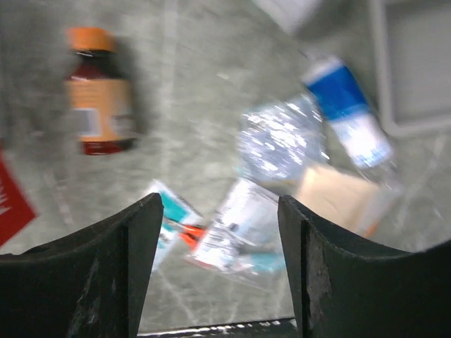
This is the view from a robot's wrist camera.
**Question:** What lateral offset do the fingertips have to make up to be aligned with the red pouch @ (17, 214)?
(A) right 21 centimetres
(B) left 21 centimetres
**Answer:** B

**Question:** From the wrist camera view, is the packet @ (240, 246) on the gripper's left side?
(A) No
(B) Yes
**Answer:** A

**Question:** From this vantage point, how far off is the shallow grey tray @ (411, 28)?
(A) 81 centimetres
(B) 20 centimetres
(C) 40 centimetres
(D) 10 centimetres
**Answer:** B

**Question:** How far does the hand need to go straight ahead to be even with the red pouch @ (17, 214)?
(A) 2 centimetres
(B) 5 centimetres
(C) 1 centimetre
**Answer:** B

**Question:** teleop check: sideways distance from claw to the shallow grey tray @ (411, 28)?
(A) right 13 centimetres
(B) left 13 centimetres
**Answer:** A

